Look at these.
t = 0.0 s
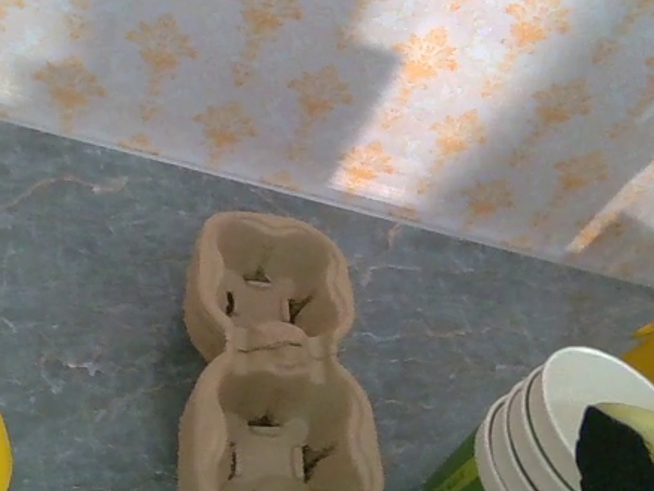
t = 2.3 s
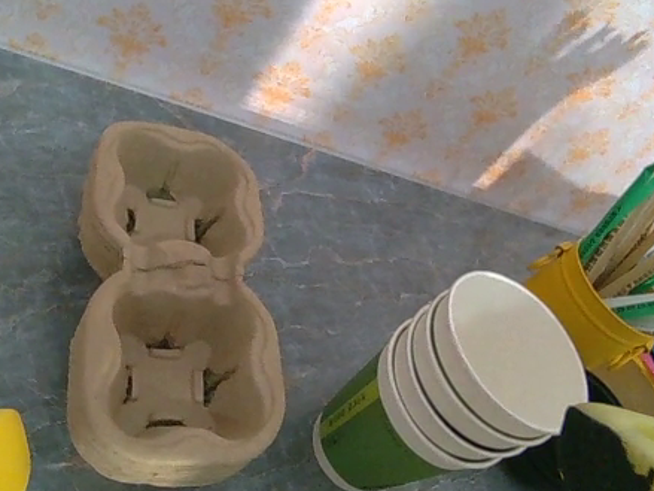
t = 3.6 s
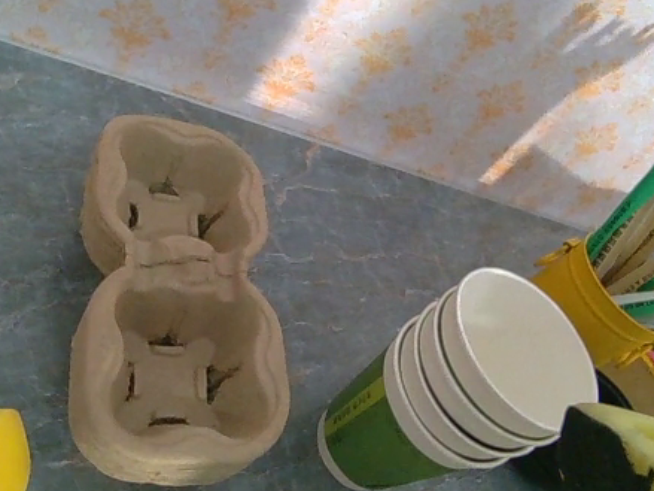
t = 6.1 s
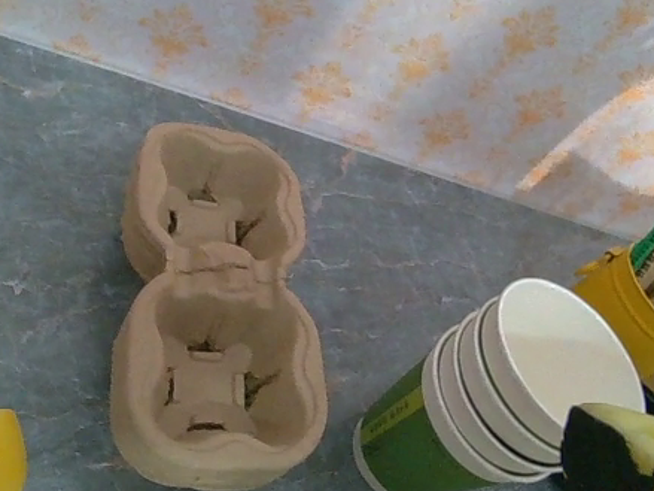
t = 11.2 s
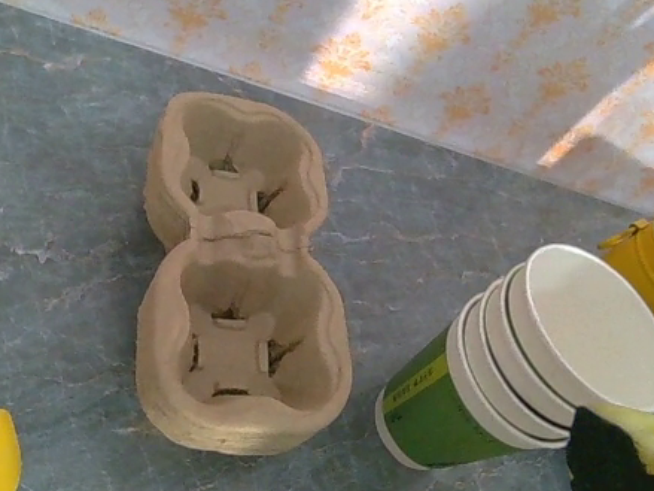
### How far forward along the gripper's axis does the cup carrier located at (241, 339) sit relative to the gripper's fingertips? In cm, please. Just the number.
20.4

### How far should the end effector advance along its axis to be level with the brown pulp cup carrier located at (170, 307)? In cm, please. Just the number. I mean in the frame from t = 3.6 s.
19.8

